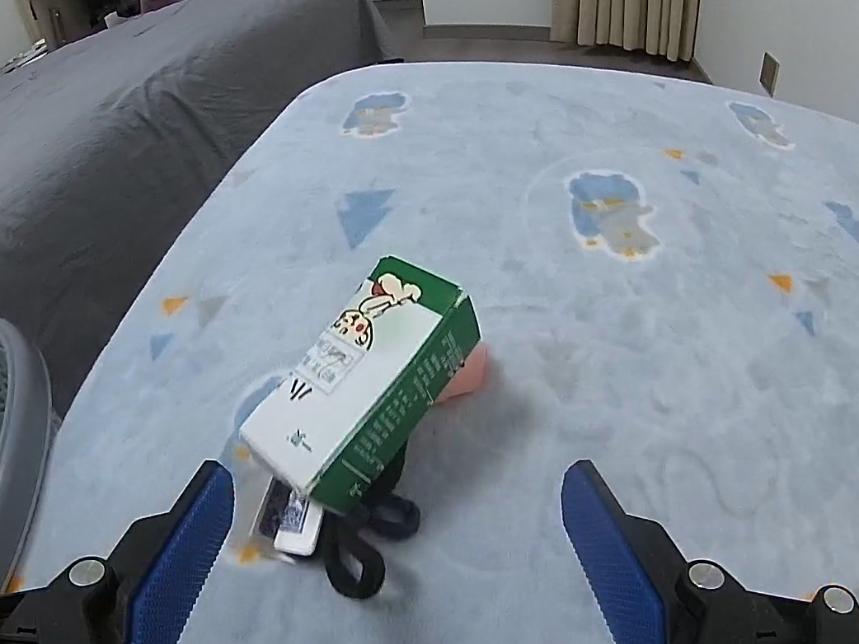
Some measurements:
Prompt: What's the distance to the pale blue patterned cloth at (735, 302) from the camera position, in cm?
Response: about 21.6 centimetres

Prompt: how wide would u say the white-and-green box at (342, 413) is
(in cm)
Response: about 4.2 centimetres

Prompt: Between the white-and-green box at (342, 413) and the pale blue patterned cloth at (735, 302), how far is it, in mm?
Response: about 204 millimetres

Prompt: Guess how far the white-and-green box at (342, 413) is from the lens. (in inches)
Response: about 5.8 inches

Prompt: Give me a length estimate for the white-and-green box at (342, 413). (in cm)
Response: about 7.9 centimetres

